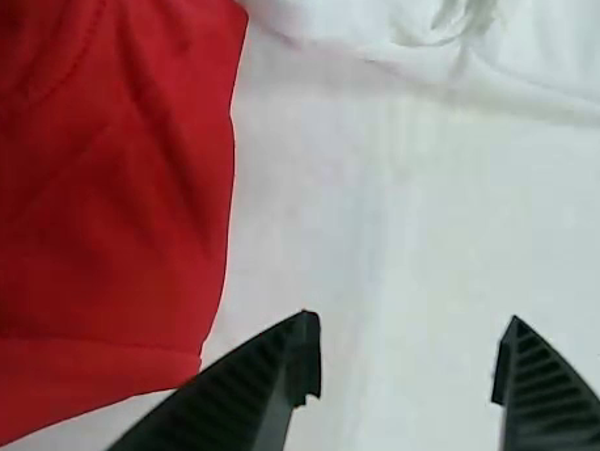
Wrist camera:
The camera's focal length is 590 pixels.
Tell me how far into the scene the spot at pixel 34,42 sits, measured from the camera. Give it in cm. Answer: Depth: 15.8 cm.
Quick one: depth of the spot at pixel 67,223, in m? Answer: Around 0.166 m.
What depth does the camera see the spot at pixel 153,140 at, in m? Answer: Roughly 0.171 m.
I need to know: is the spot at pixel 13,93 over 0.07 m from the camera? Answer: Yes
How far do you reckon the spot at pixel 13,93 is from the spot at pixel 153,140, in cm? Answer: Around 3.5 cm.
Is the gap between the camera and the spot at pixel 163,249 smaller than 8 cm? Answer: No
